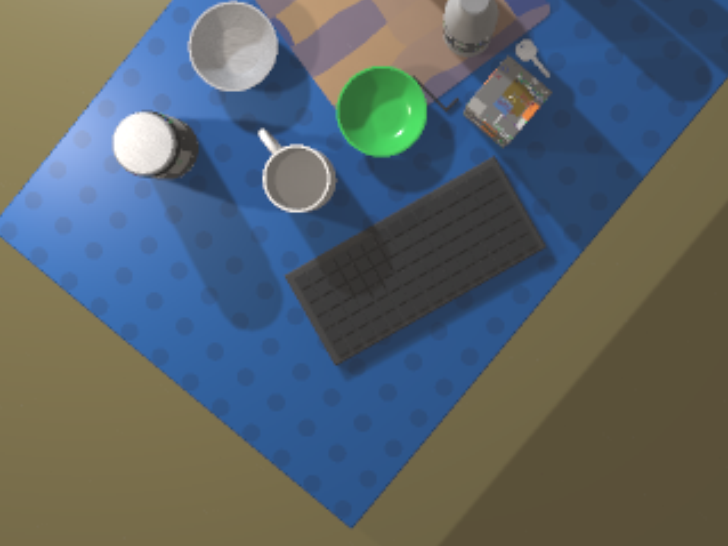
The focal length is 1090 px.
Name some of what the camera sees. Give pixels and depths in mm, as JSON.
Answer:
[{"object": "keyboard", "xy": [416, 261], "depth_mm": 1349}, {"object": "bowl", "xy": [233, 46], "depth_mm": 1355}]

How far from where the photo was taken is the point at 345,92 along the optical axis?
4.354ft

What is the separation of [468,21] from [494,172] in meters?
0.230

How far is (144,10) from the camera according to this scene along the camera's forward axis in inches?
80.61

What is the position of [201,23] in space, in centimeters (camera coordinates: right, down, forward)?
(-19.9, -30.6, 132.9)

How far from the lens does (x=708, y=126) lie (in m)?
1.995

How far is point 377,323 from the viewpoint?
4.442 feet

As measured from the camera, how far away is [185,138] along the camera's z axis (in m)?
1.299

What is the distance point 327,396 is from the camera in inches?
54.38

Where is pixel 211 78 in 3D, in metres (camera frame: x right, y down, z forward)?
(-0.189, -0.240, 1.337)

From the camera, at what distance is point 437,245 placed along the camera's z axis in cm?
134.3

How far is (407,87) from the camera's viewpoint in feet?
4.371
